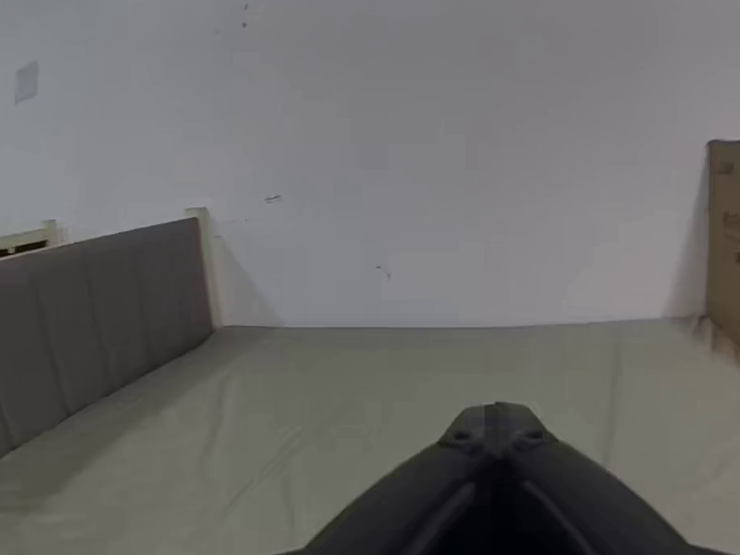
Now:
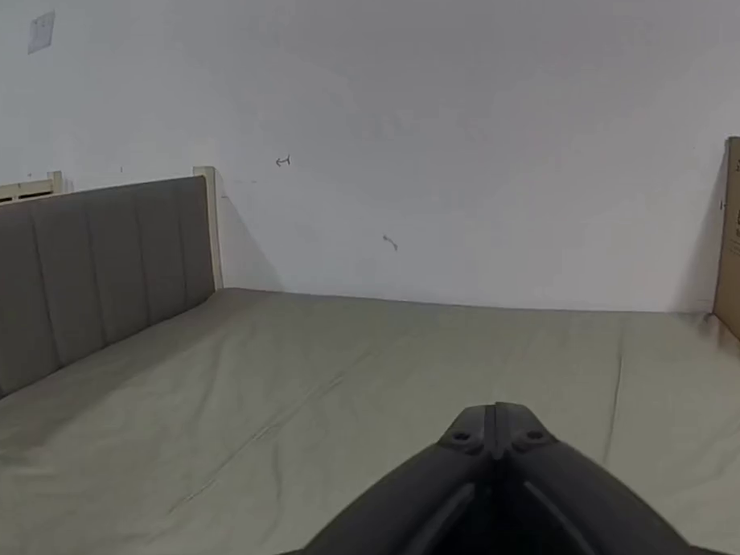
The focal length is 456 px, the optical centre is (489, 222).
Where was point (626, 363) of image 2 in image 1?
[621, 371]
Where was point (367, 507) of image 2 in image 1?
on the gripper
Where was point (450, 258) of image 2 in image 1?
[444, 281]
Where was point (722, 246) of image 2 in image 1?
[710, 249]
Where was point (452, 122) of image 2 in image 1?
[435, 148]
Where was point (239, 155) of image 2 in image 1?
[230, 193]
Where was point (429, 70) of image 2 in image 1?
[409, 98]
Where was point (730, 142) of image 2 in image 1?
[711, 146]
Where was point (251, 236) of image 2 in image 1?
[247, 272]
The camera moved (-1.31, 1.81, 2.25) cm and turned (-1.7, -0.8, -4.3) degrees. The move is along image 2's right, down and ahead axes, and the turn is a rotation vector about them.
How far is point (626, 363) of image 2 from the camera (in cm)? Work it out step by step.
Match in image 1: (621, 371)
Lens distortion: too large to triangulate
Estimated depth ≈ 88.8 cm
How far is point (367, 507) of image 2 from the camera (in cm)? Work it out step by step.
Match in image 1: it moves with the camera, so can't triangulate
Estimated depth ≈ 6.8 cm
